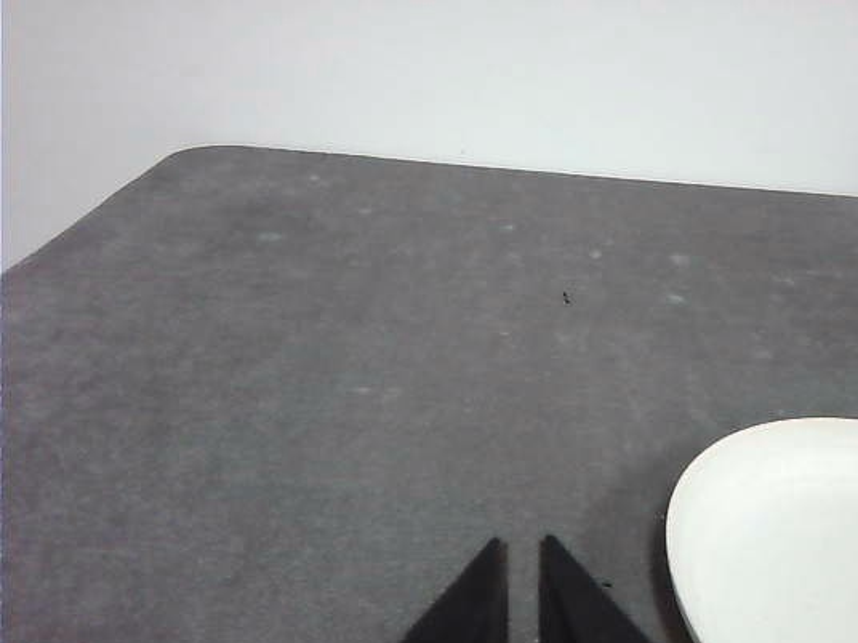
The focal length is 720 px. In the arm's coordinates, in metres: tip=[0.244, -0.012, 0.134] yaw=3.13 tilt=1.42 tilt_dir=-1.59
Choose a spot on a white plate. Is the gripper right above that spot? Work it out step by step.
White plate: at (849, 552)
Going straight down, the gripper lands: below the picture
Error right in the picture ≈ 0.142 m
Error up in the picture ≈ 0.139 m
Picture right, in the arm's axes = (cos(yaw), sin(yaw)) = (cos(3.13), sin(3.13)) = (-1.000, 0.012)
Picture up, in the arm's axes = (-sin(yaw), cos(yaw)) = (-0.012, -1.000)
Move = error right × picture right + error up × picture up = 0.142 × (-1.000, 0.012) + 0.139 × (-0.012, -1.000) = (-0.144, -0.137) m
Target = tip + move = (0.244, -0.012) + (-0.144, -0.137) = (0.100, -0.149) m
Distance to move = √((-0.144)² + (-0.137)²) = 0.199 m
Lined up (within 0.02 m)? 0.199 ≥ 0.02, so no
